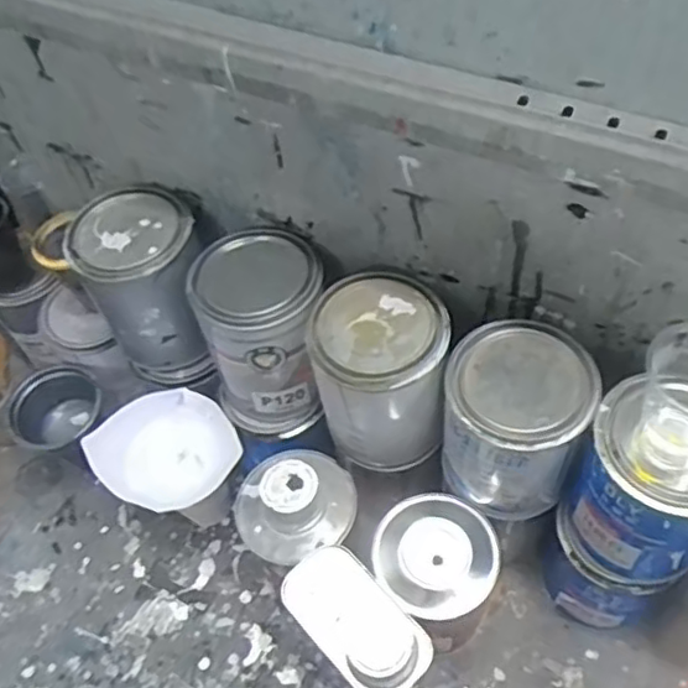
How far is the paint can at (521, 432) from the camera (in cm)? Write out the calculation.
Edge pixels: (521, 319), (521, 521)
True size ≈ 15.7 cm
Apparent size = 521 - 319 = 202 px
Focal length ≈ 750 px
Depth = focal length · true size / apparent size = 750 · 15.7 / 202 = 58.3 cm
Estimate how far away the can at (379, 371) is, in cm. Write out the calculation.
Edge pixels: (380, 270), (380, 472)
True size ≈ 16.6 cm
Apparent size = 472 - 270 = 202 px
Depth = focal length · true size / apparent size = 750 · 16.6 / 202 = 61.6 cm
